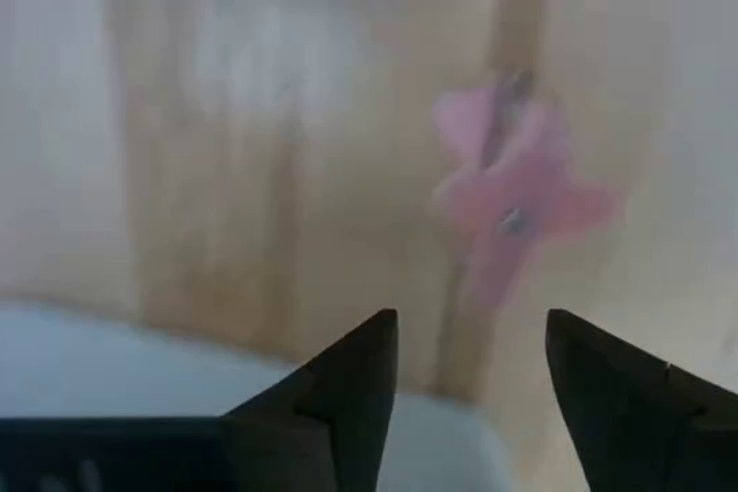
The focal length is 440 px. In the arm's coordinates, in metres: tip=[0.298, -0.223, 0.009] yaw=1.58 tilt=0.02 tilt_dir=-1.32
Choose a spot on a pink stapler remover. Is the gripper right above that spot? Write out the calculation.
Pink stapler remover: at (521, 192)
Where the gripper would land: (470, 288)
Error right in the image: about 0.012 m
Error up in the image: about 0.029 m
Image right, in the arm's axes = (cos(yaw), sin(yaw)) = (cos(1.58), sin(1.58)) = (-0.009, 1.000)
Image up, in the arm's axes = (-sin(yaw), cos(yaw)) = (-1.000, -0.009)
Move = error right * image right + error up * image up = 0.012 * (-0.009, 1.000) + 0.029 * (-1.000, -0.009) = (-0.029, 0.012) m
Goal = tip + move = (0.298, -0.223) + (-0.029, 0.012) = (0.269, -0.211) m
Distance to move = sqrt((-0.029)^2 + 0.012^2) = 0.031 m
Lined up (within 0.02 m)? 0.031 >= 0.02, so no
